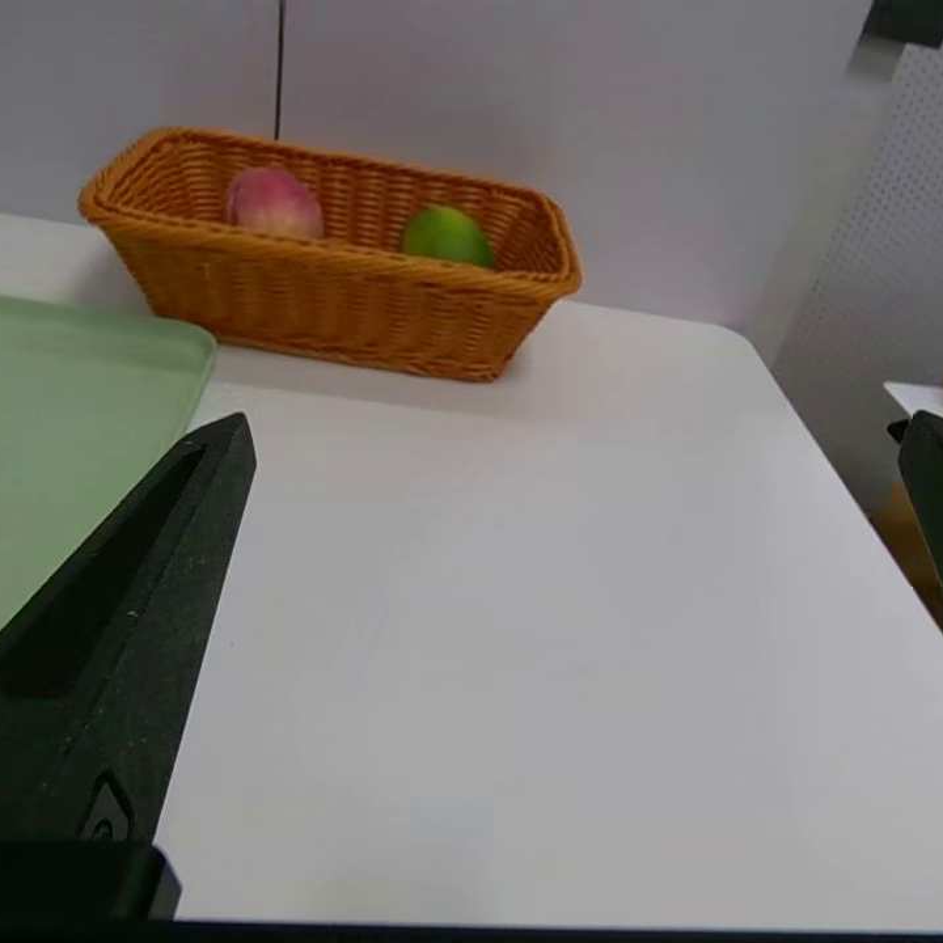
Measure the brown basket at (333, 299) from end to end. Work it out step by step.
Real size ≈ 26.5 cm
Opposite edges: (82, 211), (559, 298)
Apparent size = sqrt((559 - 82)^2 + (298 - 211)^2) = 485 px
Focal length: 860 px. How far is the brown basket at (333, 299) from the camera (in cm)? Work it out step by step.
Depth = focal length * real size / apparent size = 860 * 26.5 / 485 = 47.0 cm
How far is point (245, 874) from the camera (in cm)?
26.5
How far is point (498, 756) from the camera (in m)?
0.323
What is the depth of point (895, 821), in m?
0.334
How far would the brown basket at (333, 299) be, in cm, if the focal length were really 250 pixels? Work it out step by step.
Depth = focal length * real size / apparent size = 250 * 26.5 / 485 = 13.7 cm
